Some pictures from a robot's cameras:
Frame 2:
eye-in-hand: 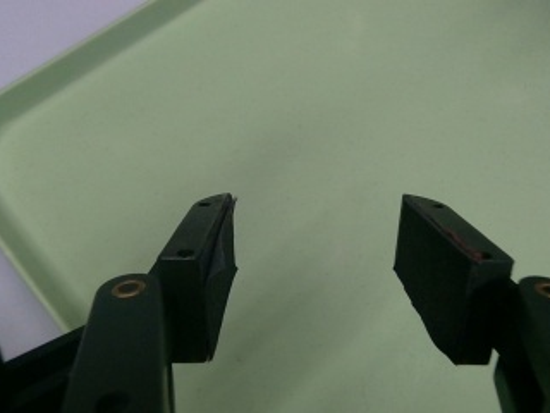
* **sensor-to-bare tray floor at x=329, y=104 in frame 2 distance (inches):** 9.1
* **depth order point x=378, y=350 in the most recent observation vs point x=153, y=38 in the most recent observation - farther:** point x=153, y=38 in the most recent observation
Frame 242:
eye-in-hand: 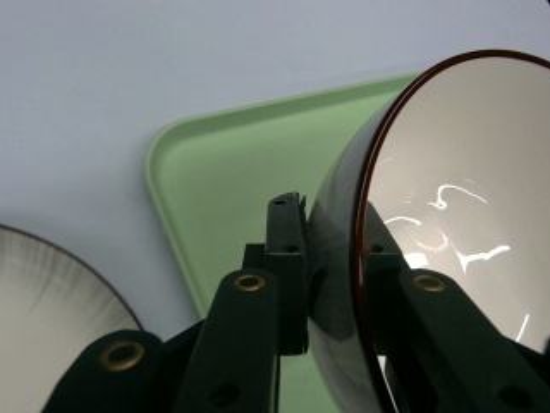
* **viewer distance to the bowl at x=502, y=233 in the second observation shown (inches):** 7.0
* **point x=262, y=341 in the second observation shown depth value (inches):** 2.3
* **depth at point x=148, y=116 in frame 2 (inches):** 8.6
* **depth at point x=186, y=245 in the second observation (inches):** 10.2
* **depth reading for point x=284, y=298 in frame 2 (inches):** 7.7
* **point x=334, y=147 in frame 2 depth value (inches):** 8.8
